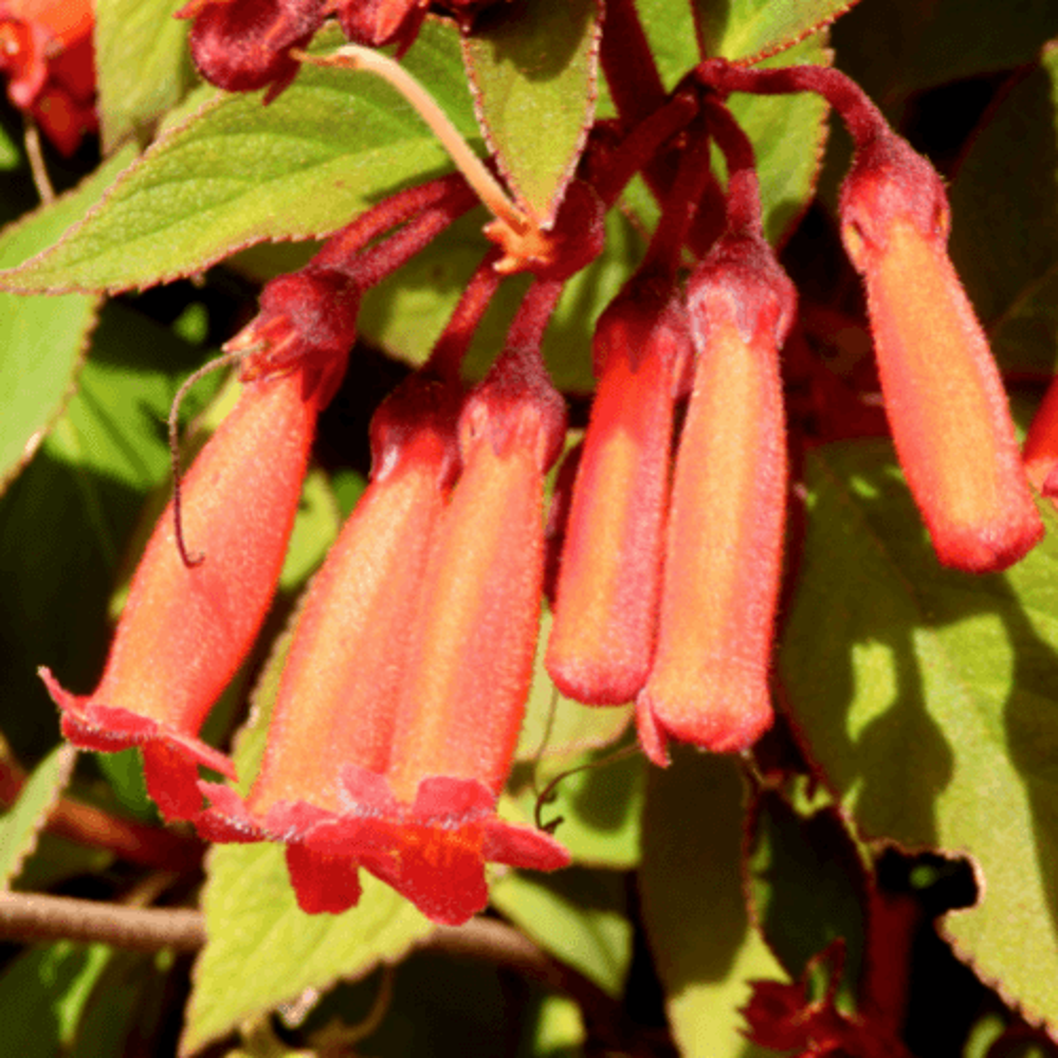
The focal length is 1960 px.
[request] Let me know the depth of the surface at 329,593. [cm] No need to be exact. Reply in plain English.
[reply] The depth of the surface at 329,593 is 11 centimeters.
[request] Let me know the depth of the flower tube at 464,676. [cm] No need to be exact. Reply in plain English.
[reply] The depth of the flower tube at 464,676 is 11 centimeters.
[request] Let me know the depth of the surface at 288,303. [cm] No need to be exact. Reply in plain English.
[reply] The depth of the surface at 288,303 is 11 centimeters.
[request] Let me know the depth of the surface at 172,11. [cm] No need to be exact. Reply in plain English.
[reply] The depth of the surface at 172,11 is 13 centimeters.
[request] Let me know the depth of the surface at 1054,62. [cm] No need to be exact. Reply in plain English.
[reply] The depth of the surface at 1054,62 is 14 centimeters.
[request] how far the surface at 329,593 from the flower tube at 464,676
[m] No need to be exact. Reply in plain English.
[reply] From the surface at 329,593 to the flower tube at 464,676 it is 0.01 meters.
